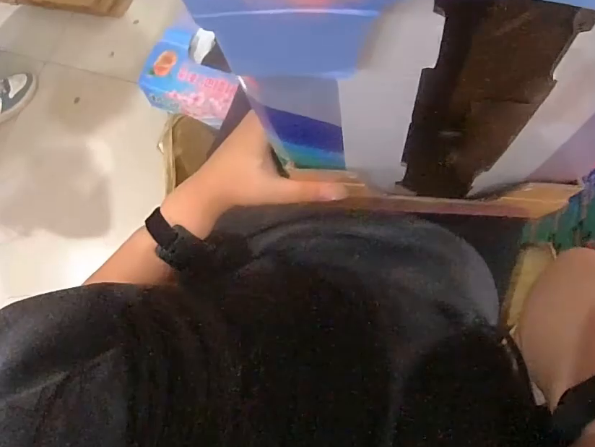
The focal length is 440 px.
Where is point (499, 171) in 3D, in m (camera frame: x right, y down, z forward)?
(0.147, -0.033, 0.295)

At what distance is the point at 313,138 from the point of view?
278mm

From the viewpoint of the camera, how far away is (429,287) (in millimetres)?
428

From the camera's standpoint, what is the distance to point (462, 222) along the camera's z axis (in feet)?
1.540

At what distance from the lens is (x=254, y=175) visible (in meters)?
0.366

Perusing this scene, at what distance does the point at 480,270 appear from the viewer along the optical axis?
0.450m

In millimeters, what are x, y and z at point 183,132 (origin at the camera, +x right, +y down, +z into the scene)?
(-135, -109, 510)

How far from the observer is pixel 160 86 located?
0.734 m

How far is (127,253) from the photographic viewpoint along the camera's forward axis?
374 mm

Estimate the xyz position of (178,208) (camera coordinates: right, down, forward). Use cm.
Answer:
(-10.6, -1.2, 38.7)

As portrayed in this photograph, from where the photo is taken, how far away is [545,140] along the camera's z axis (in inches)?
9.26

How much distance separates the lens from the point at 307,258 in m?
0.412
